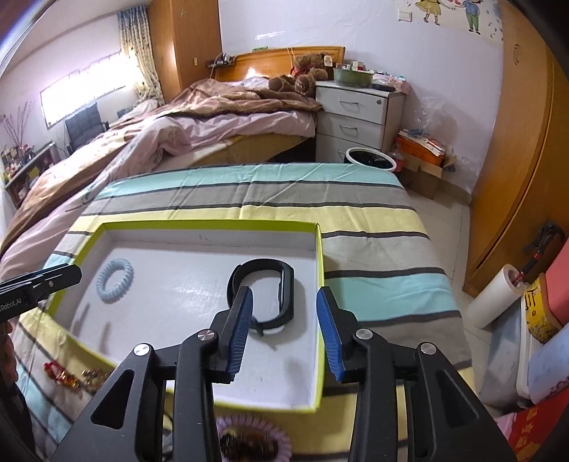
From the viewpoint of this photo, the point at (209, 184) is 31.5 centimeters away.
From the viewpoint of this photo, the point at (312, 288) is 18.3 centimeters away.
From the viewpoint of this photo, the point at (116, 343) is 14.1 centimeters away.
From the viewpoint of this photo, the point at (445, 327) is 14.0 centimeters away.
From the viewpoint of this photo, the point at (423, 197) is 112.8 centimeters away.
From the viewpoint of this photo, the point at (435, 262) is 19.0 centimeters away.
